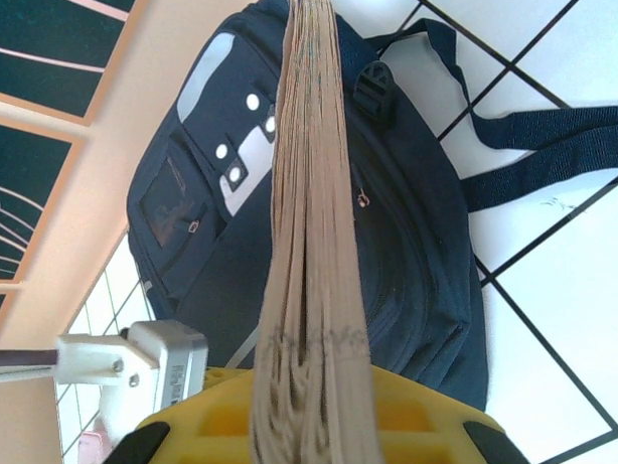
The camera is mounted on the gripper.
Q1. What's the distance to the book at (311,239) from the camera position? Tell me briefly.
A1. In this image, the depth of the book at (311,239) is roughly 82 millimetres.

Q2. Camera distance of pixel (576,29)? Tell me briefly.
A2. In camera coordinates, pixel (576,29) has a depth of 241 millimetres.

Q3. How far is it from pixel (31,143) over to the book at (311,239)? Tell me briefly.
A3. The estimated distance from the book at (311,239) to pixel (31,143) is 566 millimetres.

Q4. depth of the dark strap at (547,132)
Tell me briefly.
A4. The dark strap at (547,132) has a depth from the camera of 244 millimetres.

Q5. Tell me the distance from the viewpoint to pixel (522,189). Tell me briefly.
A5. The range from the camera to pixel (522,189) is 249 millimetres.

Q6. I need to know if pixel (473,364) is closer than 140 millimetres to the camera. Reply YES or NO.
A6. NO

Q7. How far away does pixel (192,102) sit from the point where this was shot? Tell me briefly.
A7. The range from the camera to pixel (192,102) is 419 millimetres.

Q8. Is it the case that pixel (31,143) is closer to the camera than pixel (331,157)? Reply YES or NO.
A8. NO

